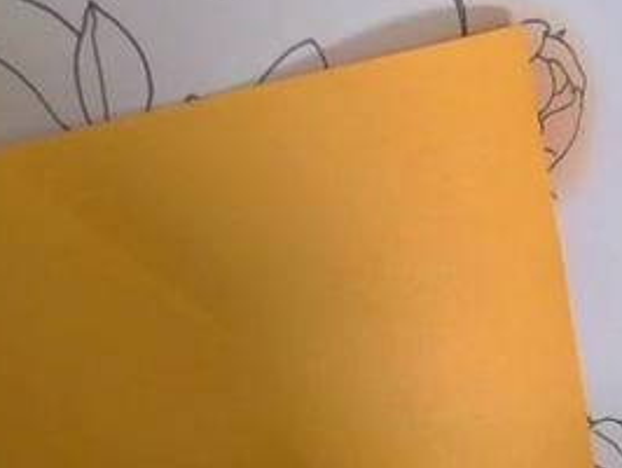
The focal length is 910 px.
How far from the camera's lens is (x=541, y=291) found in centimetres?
9.8

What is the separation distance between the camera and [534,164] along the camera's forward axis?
0.314ft

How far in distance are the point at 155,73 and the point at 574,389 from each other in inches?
2.26

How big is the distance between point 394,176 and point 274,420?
26 mm

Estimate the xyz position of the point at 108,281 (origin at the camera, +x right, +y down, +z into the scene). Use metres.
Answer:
(-0.017, 0.004, 0.077)

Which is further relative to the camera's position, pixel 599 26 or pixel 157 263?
pixel 599 26

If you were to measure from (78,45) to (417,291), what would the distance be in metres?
0.039

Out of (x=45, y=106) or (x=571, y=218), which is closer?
(x=45, y=106)

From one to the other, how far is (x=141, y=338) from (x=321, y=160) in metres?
0.023

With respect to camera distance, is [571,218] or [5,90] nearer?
[5,90]

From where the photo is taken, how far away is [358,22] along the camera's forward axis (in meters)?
0.087

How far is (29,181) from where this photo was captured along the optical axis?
0.074m

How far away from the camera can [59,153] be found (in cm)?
7.5

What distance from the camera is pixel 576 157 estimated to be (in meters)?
0.100

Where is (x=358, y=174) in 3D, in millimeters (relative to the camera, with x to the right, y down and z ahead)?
(5, -5, 87)

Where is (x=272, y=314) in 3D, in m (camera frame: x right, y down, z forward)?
(-0.004, 0.008, 0.084)

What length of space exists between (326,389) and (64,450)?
25 mm

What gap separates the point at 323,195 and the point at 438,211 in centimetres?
1.3

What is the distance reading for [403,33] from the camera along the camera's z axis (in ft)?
0.292

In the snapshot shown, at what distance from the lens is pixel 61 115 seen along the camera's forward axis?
2.99 inches

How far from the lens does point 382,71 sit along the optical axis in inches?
3.43
